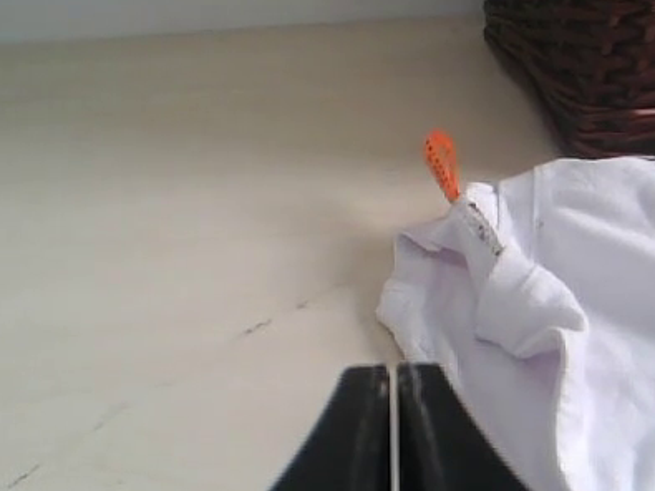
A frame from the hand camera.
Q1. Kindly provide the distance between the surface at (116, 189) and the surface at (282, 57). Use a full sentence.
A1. The estimated distance from the surface at (282, 57) to the surface at (116, 189) is 7.8 inches.

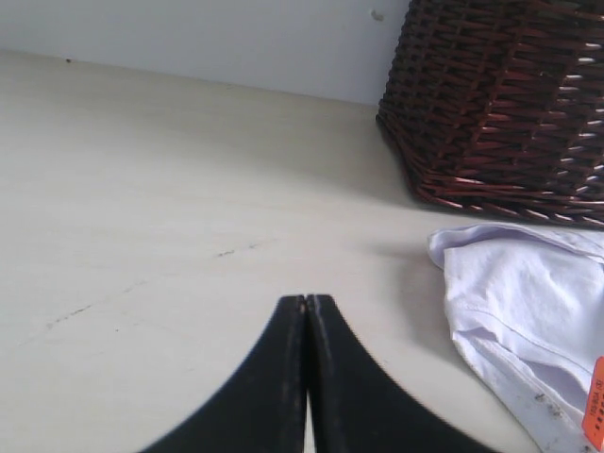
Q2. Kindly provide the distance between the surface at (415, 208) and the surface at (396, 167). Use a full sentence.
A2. The estimated distance from the surface at (396, 167) to the surface at (415, 208) is 3.2 inches.

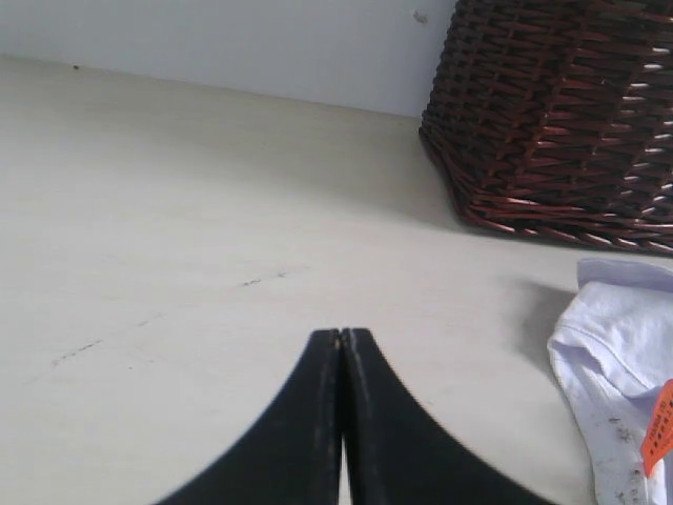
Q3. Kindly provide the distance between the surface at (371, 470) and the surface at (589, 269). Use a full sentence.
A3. The estimated distance from the surface at (589, 269) to the surface at (371, 470) is 15.9 inches.

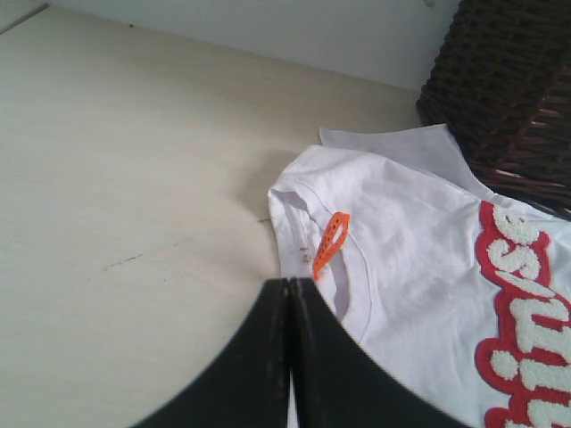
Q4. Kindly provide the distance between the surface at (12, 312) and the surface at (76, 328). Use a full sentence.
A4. The estimated distance from the surface at (76, 328) to the surface at (12, 312) is 1.6 inches.

